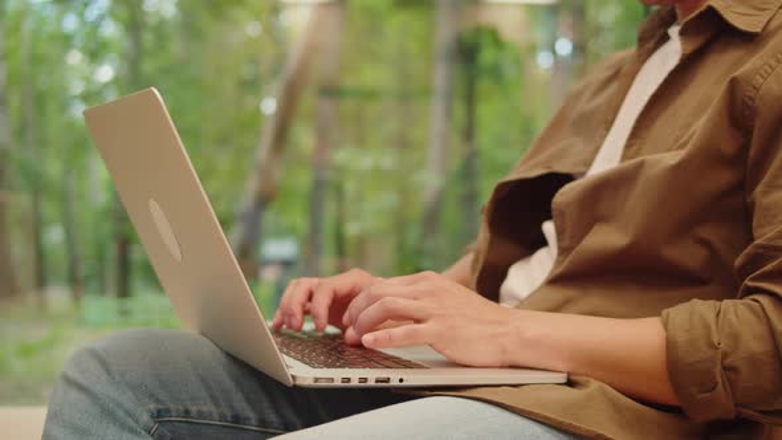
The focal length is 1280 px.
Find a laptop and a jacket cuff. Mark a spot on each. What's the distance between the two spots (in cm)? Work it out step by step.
Laptop: at (220, 276), depth ~ 90.6 cm
Jacket cuff: at (697, 361), depth ~ 88.9 cm
Difference in the image plane ~ 33.8 cm
Depth difference = 90.6 - 88.9 = 1.7 cm
Distance = sqrt(difference in the image plane**2 + depth difference**2) = sqrt(33.8**2 + 1.7**2) = 33.8 cm
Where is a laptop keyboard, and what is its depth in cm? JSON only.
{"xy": [335, 353], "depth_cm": 99.7}
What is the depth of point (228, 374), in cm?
106.3
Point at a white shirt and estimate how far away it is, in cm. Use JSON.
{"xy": [603, 161], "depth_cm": 116.4}
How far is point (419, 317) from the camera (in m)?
0.917
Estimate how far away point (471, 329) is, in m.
0.916
